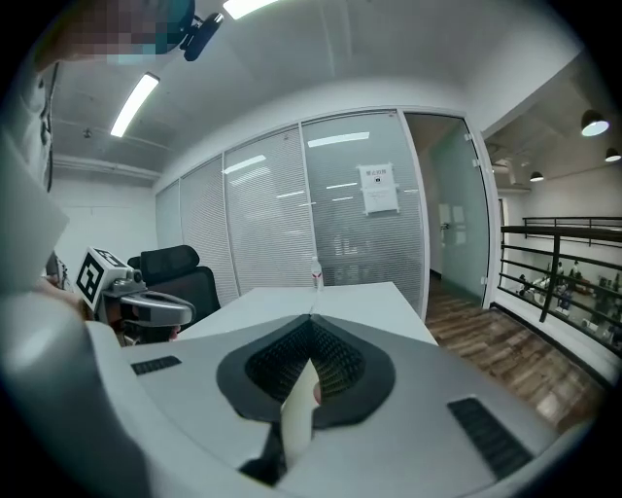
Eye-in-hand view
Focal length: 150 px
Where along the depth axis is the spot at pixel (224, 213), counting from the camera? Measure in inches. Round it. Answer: Roughly 65 in from the viewpoint.
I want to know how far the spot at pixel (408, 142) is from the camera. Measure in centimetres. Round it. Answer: It's roughly 110 cm from the lens.
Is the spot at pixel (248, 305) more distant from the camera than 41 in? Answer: nope
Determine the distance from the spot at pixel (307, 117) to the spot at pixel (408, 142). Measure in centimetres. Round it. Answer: 108 cm
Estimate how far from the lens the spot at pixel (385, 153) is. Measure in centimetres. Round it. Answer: Roughly 118 cm from the viewpoint.
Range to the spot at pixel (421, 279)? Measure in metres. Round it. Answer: About 1.23 m.
